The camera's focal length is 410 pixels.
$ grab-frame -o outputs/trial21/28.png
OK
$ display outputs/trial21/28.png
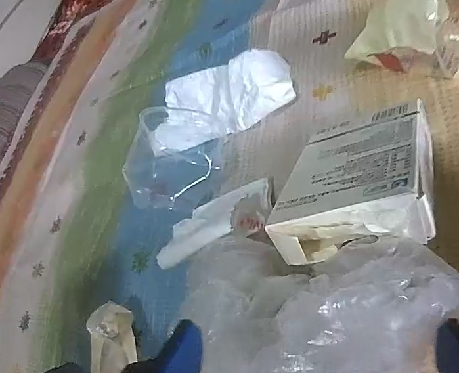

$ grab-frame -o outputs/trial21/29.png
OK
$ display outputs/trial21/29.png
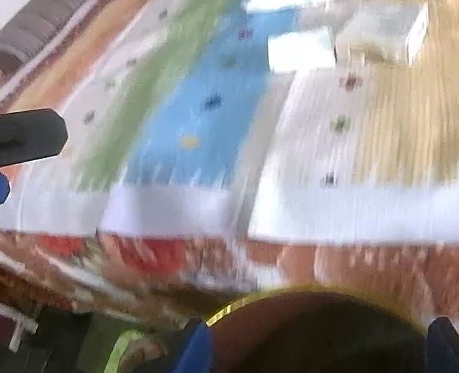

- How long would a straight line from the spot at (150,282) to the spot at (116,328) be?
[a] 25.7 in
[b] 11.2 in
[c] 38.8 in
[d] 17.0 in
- [a] 25.7 in
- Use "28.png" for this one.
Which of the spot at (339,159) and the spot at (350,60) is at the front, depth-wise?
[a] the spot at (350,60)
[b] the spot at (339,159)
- [b] the spot at (339,159)
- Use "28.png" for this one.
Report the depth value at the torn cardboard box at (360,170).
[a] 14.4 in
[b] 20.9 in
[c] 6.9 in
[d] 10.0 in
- [c] 6.9 in
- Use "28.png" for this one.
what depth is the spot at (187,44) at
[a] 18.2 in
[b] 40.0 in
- [a] 18.2 in
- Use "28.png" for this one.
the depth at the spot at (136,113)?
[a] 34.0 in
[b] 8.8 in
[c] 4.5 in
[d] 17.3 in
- [d] 17.3 in
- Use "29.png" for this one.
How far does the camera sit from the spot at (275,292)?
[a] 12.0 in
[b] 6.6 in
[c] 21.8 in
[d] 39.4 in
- [a] 12.0 in
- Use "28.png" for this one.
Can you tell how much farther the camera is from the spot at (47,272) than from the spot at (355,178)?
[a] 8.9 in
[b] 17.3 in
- [a] 8.9 in
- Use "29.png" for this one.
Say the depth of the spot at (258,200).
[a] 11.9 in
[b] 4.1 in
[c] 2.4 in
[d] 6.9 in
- [a] 11.9 in
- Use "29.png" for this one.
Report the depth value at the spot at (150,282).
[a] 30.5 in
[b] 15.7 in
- [b] 15.7 in
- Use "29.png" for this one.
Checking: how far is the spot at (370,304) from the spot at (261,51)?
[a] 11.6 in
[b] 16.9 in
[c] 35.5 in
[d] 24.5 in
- [a] 11.6 in
